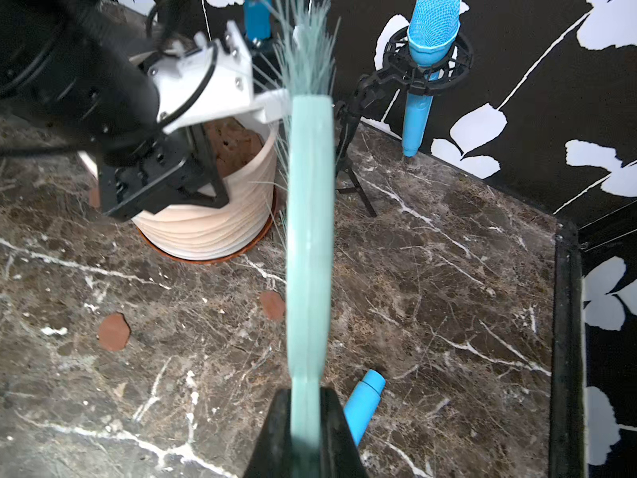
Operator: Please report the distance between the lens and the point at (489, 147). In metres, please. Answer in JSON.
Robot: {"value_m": 0.548}
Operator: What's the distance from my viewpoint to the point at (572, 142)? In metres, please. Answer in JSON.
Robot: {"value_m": 0.486}
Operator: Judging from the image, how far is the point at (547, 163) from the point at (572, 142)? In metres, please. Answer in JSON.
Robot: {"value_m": 0.048}
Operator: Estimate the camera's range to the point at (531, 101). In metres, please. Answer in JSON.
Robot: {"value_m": 0.467}
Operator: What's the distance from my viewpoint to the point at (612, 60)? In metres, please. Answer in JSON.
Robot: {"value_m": 0.397}
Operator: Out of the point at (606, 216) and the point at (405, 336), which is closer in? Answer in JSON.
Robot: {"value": "point at (405, 336)"}
